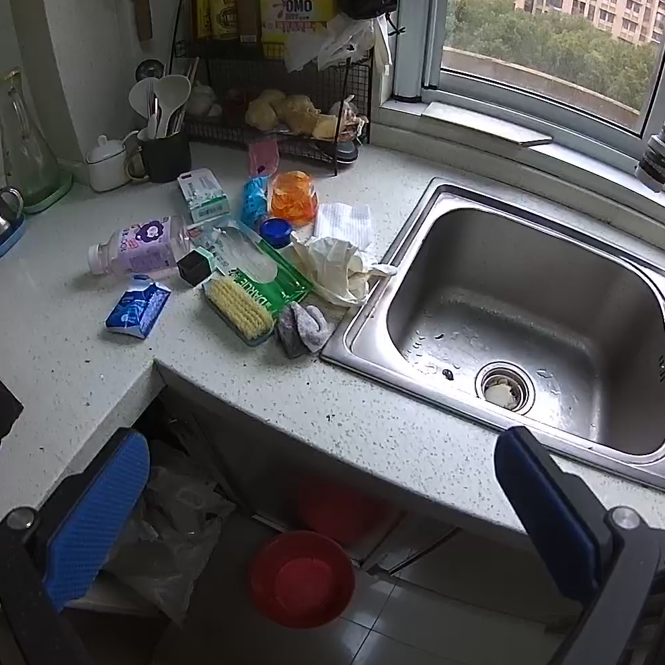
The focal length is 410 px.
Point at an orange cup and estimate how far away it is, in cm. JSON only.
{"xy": [292, 198], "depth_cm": 52.7}
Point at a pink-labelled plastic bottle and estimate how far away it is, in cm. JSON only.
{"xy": [138, 250], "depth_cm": 46.1}
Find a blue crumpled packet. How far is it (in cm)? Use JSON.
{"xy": [138, 312], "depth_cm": 42.9}
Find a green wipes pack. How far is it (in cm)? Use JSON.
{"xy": [263, 267], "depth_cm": 50.5}
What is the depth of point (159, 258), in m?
0.475
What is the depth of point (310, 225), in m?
0.563
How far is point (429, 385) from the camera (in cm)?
38.9
